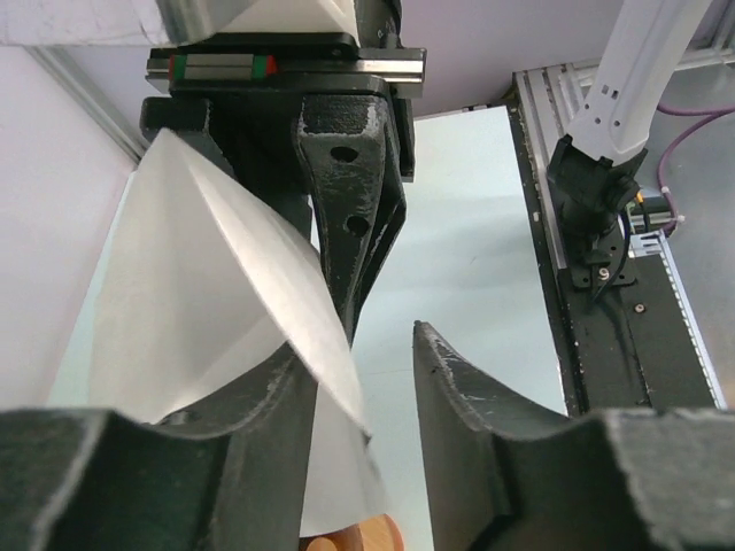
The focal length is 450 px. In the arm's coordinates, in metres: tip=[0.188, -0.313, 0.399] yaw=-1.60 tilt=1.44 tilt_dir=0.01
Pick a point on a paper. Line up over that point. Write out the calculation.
Paper: pixel (198, 312)
Going straight down, the gripper lands at: (461, 483)
Error right in the picture ~ -0.039 m
Error up in the picture ~ -0.006 m (measured parallel to the ground, though from here the point appears above the landing spot)
Picture right, in the arm's axes = (cos(yaw), sin(yaw)) = (cos(-1.60), sin(-1.60)) = (-0.029, -1.000)
Picture up, in the arm's axes = (-sin(yaw), cos(yaw)) = (1.000, -0.029)
Move = error right * picture right + error up * picture up = -0.039 * (-0.029, -1.000) + (-0.006) * (1.000, -0.029) = (-0.005, 0.039) m
New position = tip + move = (0.188, -0.313) + (-0.005, 0.039) = (0.183, -0.274) m
Distance to move = sqrt((-0.005)**2 + 0.039**2) = 0.039 m
Lined up before the move (within 0.02 m)? 0.039 >= 0.02, so no
